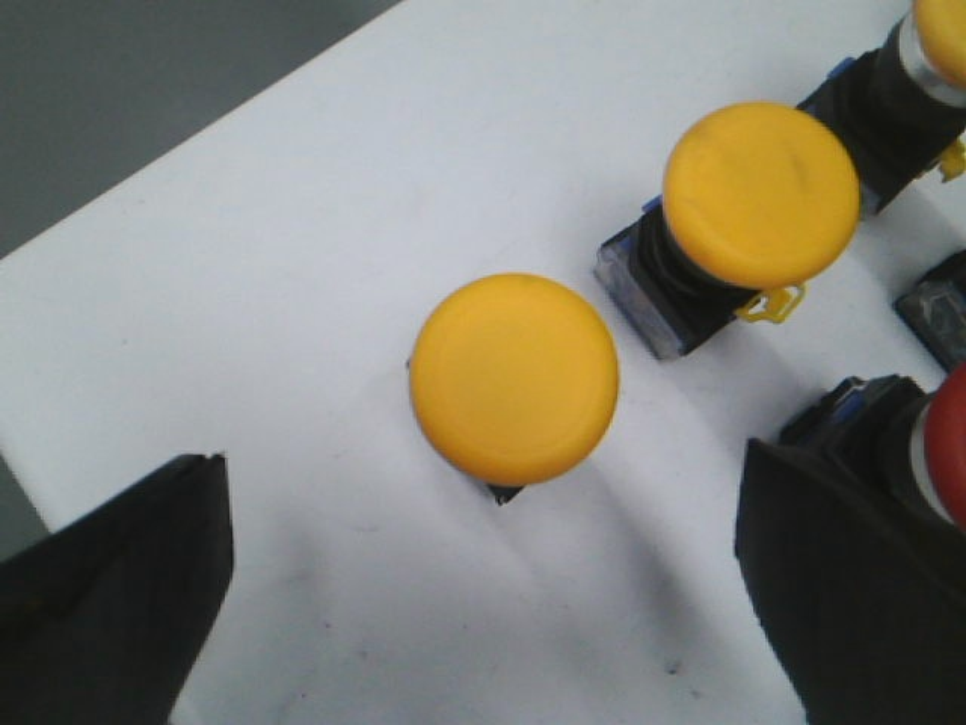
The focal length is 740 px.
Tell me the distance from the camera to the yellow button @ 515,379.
5.1 inches from the camera.
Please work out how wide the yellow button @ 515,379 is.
1.5 inches or so.
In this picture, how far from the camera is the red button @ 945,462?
Maybe 5.2 inches.
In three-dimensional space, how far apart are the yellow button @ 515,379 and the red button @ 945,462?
They're about 3.0 inches apart.
